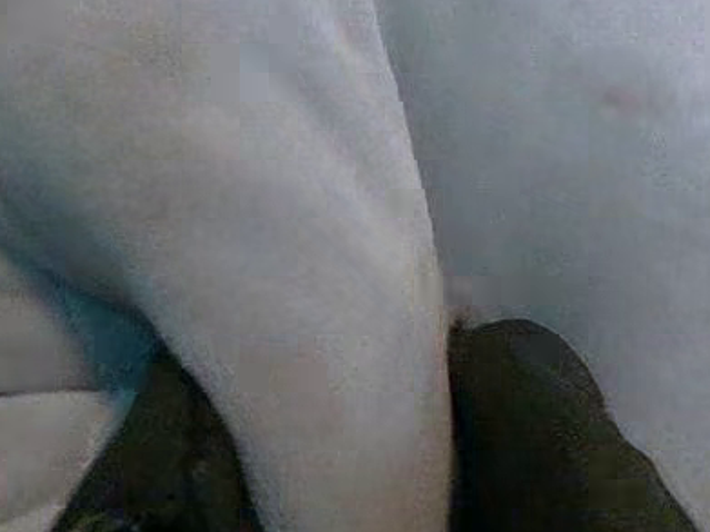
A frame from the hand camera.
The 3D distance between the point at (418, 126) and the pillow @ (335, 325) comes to 4.1 cm.
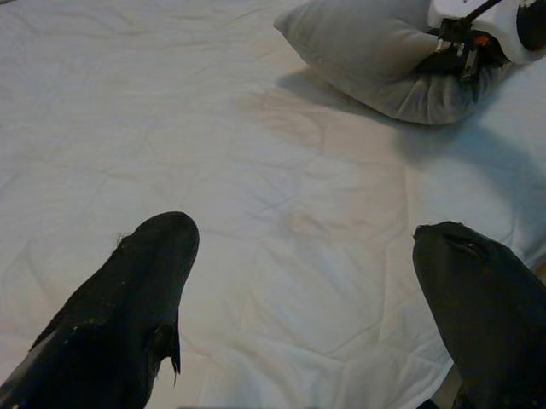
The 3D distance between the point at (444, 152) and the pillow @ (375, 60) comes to 12.8 cm.
